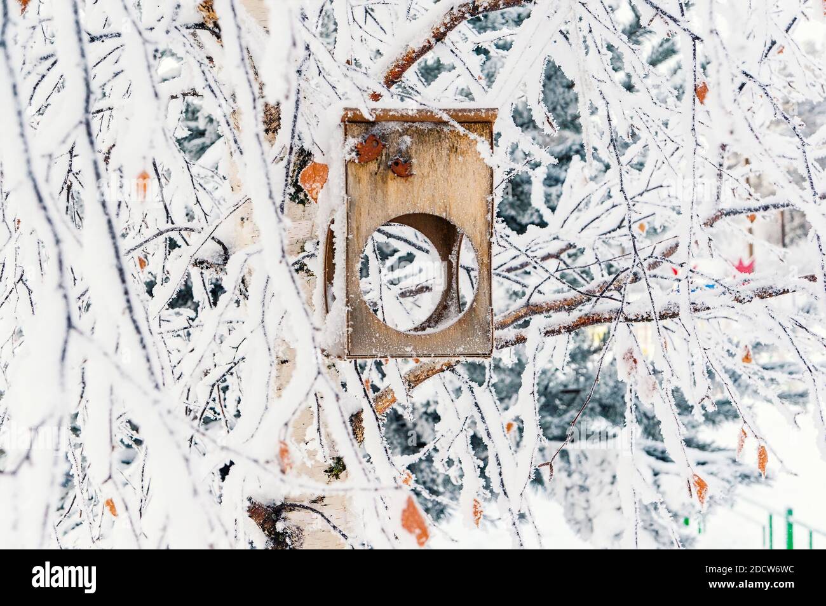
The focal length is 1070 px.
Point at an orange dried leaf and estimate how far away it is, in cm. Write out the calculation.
Position in the image: (415, 523)
Endpoints: (407, 497), (424, 545)
Span in pixels = sqrt((424 - 407)^2 + (545 - 497)^2) = 51 px
Real span ≈ 3.8 cm
Distance = focal length * real span / span in pixels = 1070 * 3.8 / 51 = 79.7 cm
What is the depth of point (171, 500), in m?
0.699
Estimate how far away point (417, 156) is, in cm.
105.9
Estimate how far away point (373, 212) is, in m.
1.055
